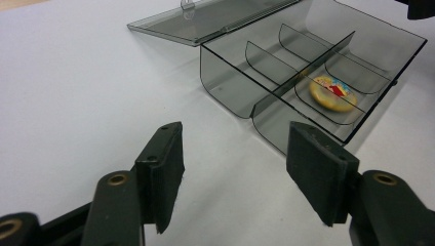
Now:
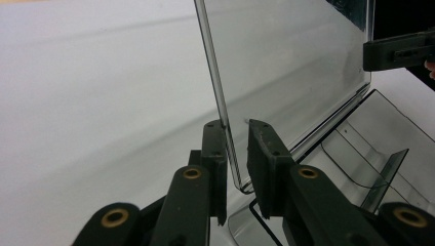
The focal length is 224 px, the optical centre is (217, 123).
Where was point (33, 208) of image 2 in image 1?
[80, 85]
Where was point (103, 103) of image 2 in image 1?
[115, 38]
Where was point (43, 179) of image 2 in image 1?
[84, 73]
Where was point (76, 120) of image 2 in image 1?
[99, 47]
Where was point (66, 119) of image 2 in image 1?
[93, 47]
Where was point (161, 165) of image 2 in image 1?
[156, 63]
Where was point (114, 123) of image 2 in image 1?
[123, 47]
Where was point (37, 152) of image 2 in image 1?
[79, 62]
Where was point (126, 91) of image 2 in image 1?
[130, 32]
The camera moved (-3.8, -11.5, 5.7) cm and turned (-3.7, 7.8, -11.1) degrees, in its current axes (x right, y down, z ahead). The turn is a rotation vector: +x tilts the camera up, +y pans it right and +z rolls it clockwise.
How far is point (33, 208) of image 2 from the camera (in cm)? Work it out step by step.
In image 1: (80, 85)
Lens distortion: small
Without the rotation = (80, 85) rotated by (3.7, -7.8, 11.1) degrees = (44, 33)
Parallax in y = 33 − 208 = -175 px
Pixels from centre = 33 − 123 = -90 px
Depth = (focal length × move down − pixels from centre × move ahead) ÷ parallax = (224 × (-11.5) − (-90) × 5.7) ÷ (-175) = (-2576 − (-513)) ÷ (-175) = -2063 ÷ (-175) = 11.8 cm
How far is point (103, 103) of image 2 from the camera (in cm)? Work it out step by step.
In image 1: (115, 38)
Lens distortion: small
Without the rotation = (115, 38) rotated by (3.7, -7.8, 11.1) degrees = (94, -9)
Parallax in y = -9 − 103 = -112 px
Pixels from centre = -9 − 123 = -132 px
Depth = (focal length × move down − pixels from centre × move ahead) ÷ parallax = (224 × (-11.5) − (-132) × 5.7) ÷ (-112) = (-2576 − (-752.4)) ÷ (-112) = -1823.6 ÷ (-112) = 16.3 cm
